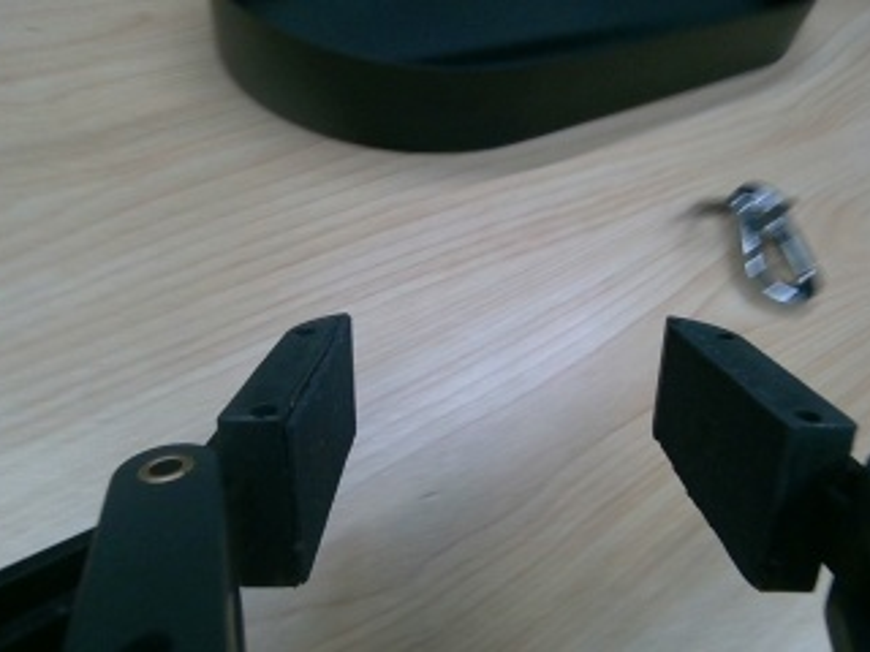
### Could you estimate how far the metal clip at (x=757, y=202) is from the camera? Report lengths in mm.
191 millimetres.

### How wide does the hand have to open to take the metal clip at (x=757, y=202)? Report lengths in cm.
1.9 centimetres.

